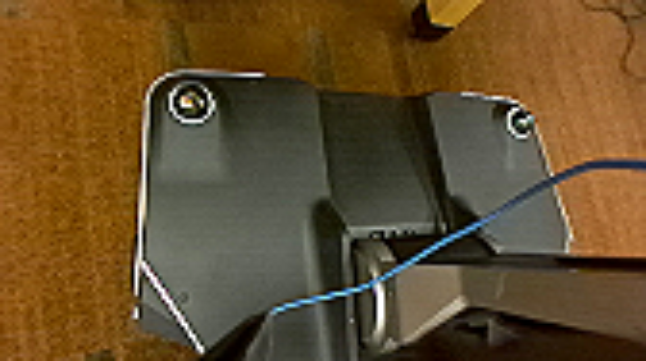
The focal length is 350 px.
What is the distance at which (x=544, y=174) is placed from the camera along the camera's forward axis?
23.69 inches

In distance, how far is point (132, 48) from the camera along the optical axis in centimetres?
69.0

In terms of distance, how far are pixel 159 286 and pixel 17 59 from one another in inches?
22.19

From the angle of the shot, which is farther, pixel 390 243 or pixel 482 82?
pixel 482 82

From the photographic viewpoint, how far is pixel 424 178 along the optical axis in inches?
21.49

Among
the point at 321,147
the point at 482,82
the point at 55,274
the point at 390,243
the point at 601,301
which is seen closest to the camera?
the point at 601,301

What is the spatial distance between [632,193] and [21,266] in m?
1.62

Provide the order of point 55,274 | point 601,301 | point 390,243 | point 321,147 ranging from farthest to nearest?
point 55,274 → point 321,147 → point 390,243 → point 601,301

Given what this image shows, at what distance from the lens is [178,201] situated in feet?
1.33

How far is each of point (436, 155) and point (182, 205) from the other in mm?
372

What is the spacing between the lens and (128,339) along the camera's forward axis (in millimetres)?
609

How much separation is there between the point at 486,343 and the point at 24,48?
0.85 m

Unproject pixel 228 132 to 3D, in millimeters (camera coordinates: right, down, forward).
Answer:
(-119, -61, 442)

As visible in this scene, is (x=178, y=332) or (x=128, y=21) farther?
(x=128, y=21)

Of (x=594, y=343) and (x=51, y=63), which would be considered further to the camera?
(x=51, y=63)

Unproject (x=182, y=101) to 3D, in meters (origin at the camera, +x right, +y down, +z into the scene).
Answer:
(-0.170, -0.096, 0.424)

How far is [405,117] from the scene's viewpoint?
58.5cm

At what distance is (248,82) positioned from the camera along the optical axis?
18.33 inches

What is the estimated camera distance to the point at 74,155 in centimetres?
63.2

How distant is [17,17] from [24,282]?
0.48 m

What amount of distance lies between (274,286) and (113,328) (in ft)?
1.28

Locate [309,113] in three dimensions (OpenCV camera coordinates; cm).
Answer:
(-1.9, -9.4, 48.6)

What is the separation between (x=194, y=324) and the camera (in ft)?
1.24
